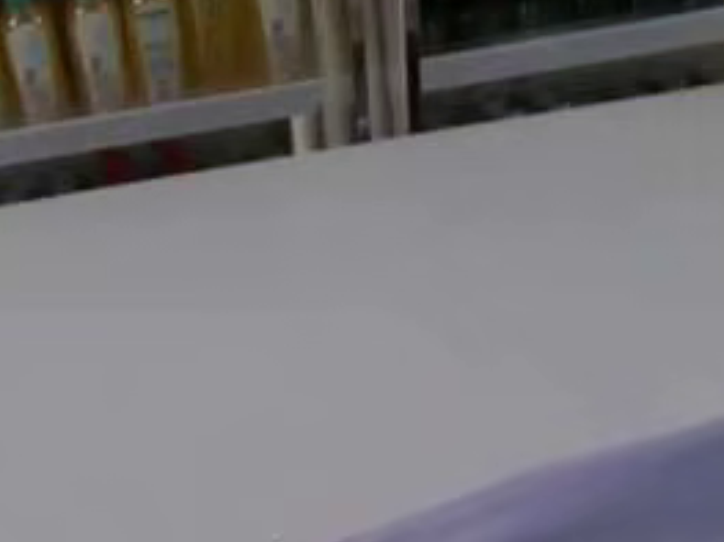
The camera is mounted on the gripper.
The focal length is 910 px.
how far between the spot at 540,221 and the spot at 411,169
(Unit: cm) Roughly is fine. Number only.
11
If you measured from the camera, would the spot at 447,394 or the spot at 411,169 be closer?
spot at 447,394
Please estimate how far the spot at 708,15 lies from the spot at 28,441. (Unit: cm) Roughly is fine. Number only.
111
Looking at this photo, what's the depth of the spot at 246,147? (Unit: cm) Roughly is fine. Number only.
133
